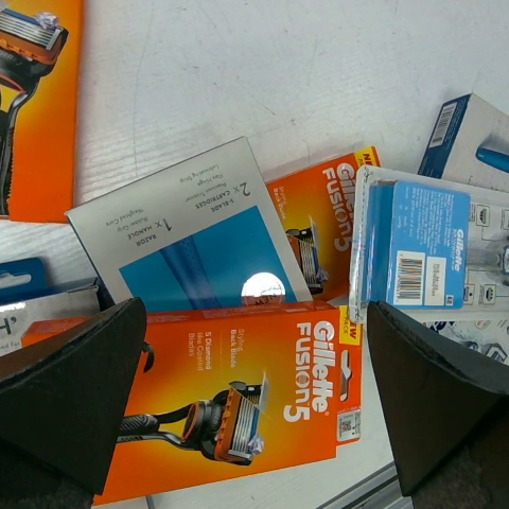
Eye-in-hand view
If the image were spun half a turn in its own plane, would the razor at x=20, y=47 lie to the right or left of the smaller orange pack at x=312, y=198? Right
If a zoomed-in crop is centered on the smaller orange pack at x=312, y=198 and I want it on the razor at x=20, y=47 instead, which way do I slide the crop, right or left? Left
